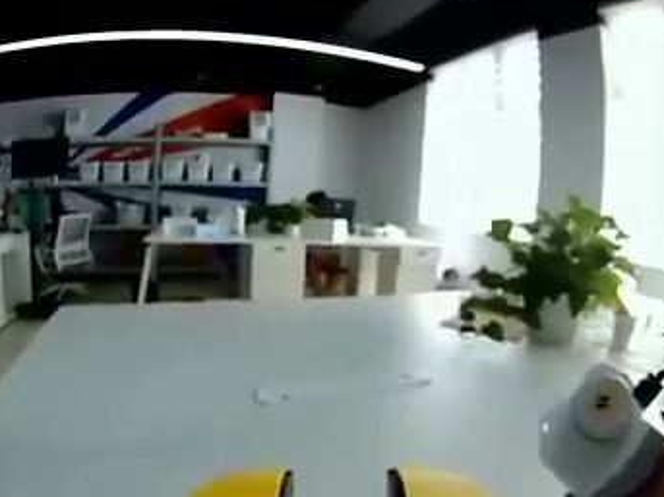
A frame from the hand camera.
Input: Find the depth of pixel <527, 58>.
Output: 2.972 metres.
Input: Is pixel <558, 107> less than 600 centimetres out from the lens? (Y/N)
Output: Y.
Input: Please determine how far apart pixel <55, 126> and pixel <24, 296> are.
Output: 2.864 metres.
